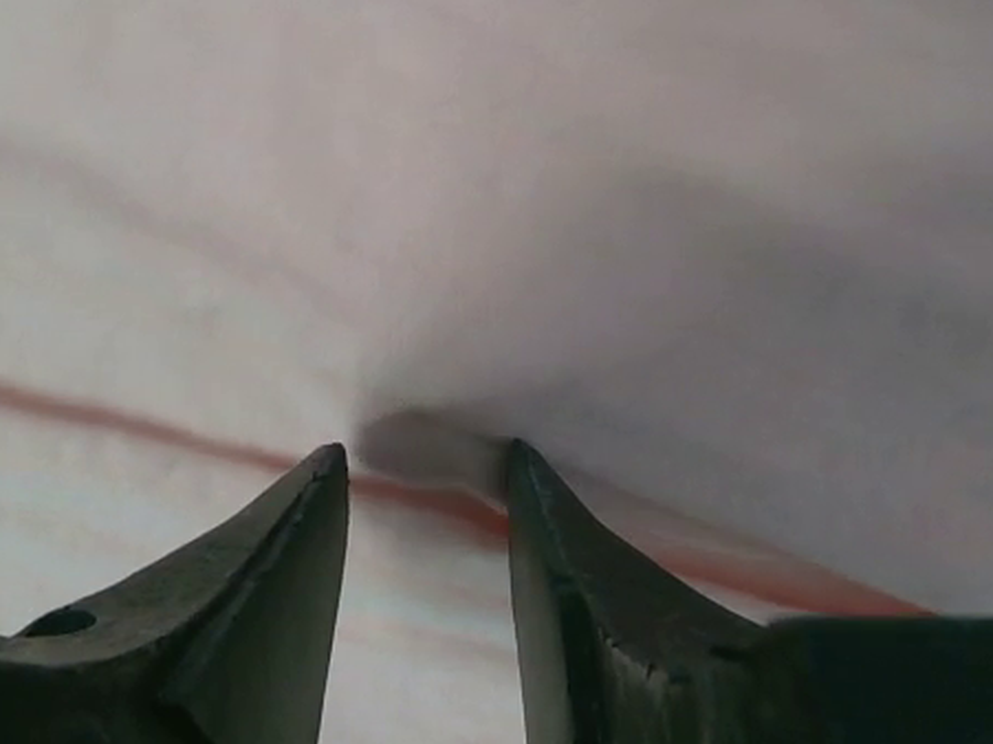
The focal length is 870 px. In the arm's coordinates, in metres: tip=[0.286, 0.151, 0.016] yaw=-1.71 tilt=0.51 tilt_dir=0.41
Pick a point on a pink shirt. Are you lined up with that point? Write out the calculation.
Pink shirt: pixel (505, 102)
Spot straight below the gripper: (434, 452)
Error right in the image ≈ 0.012 m
Error up in the image ≈ 0.061 m
Image right, in the arm's axes = (cos(yaw), sin(yaw)) = (cos(-1.71), sin(-1.71)) = (-0.139, -0.990)
Image up, in the arm's axes = (-sin(yaw), cos(yaw)) = (0.990, -0.139)
Move = error right × image right + error up × image up = 0.012 × (-0.139, -0.990) + 0.061 × (0.990, -0.139) = (0.059, -0.020) m
Target = tip + move = (0.286, 0.151) + (0.059, -0.020) = (0.345, 0.131) m
Distance to move = √(0.059² + (-0.020)²) = 0.062 m
Lined up (within 0.02 m)? 0.062 ≥ 0.02, so no
